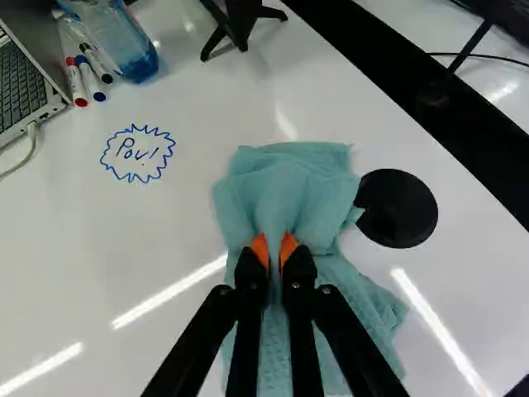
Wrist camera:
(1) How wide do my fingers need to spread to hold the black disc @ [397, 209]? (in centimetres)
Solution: 7.7 centimetres.
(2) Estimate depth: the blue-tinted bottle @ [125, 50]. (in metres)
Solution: 0.266 metres.
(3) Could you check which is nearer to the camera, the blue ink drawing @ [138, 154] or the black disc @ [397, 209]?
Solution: The black disc.
